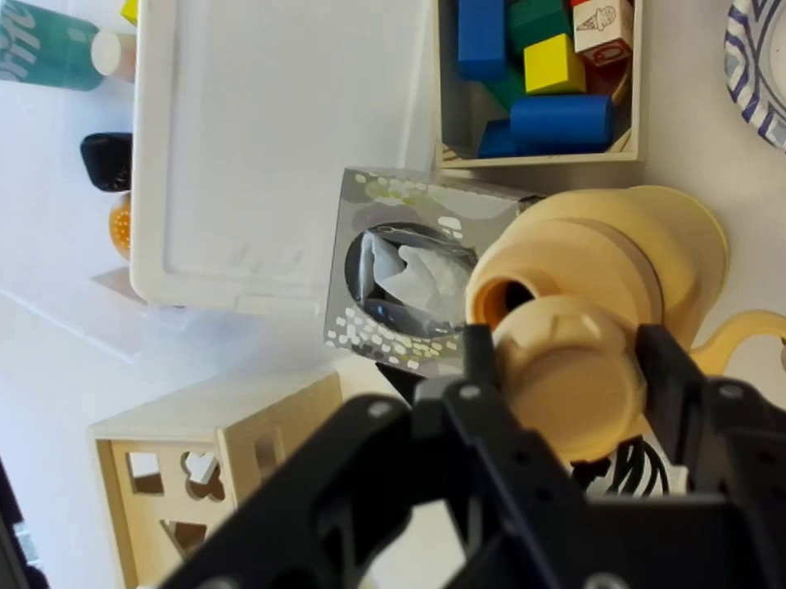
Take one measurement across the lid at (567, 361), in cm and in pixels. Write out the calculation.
Actual span ≈ 4.6 cm
Edges: (558, 295), (583, 461)
Span in the image = √((583 − 558)² + (461 − 295)²) = 168 px
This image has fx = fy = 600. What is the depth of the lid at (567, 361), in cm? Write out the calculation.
Depth = focal length × actual span / span in the image = 600 × 4.6 / 168 = 16.4 cm
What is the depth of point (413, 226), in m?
0.350
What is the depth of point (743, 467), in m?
0.094
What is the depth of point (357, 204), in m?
0.363
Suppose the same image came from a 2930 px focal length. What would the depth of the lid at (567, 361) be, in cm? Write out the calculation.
Depth = focal length × actual span / span in the image = 2930 × 4.6 / 168 = 80.2 cm
